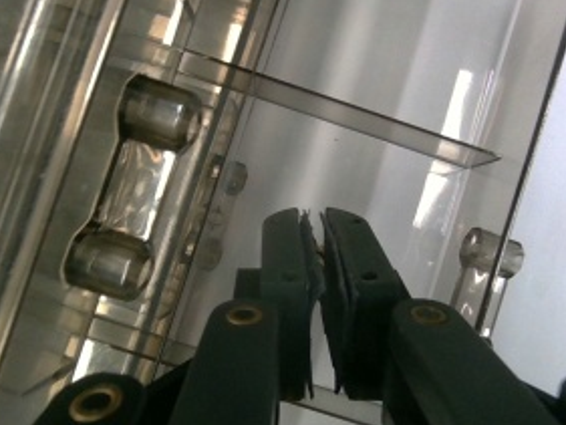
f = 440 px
Between the surface at [484, 79] and the drawer at [347, 105], what's the distance?
(1) 8 cm (2) 5 cm
2

Estimate the distance between the camera and the drawer at [347, 105].
(1) 32 cm (2) 4 cm (3) 8 cm (4) 16 cm
4

From this vantage point, how far off is the surface at [355, 180]?
(1) 3 cm (2) 9 cm (3) 16 cm (4) 5 cm
3

Can you tell how far the surface at [232, 280] is from the camera?
(1) 15 cm (2) 4 cm (3) 7 cm (4) 10 cm
1

How much distance separates the camera from the surface at [492, 413]?
(1) 5 cm (2) 14 cm (3) 8 cm (4) 22 cm
1

How far away from the viewer does the surface at [484, 79] sit?
(1) 9 cm (2) 3 cm (3) 16 cm (4) 5 cm
3

